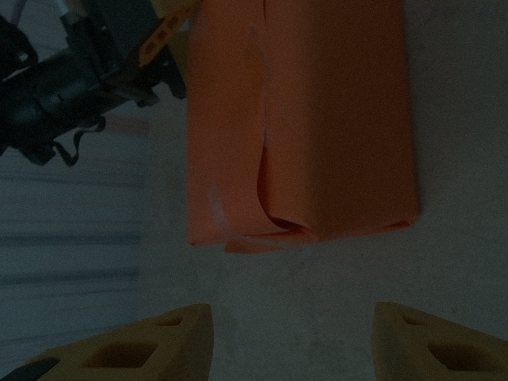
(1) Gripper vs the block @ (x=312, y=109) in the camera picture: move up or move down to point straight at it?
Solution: Move the hand up.
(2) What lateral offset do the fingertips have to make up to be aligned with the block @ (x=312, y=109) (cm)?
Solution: Should be 0.7 centimeters right.
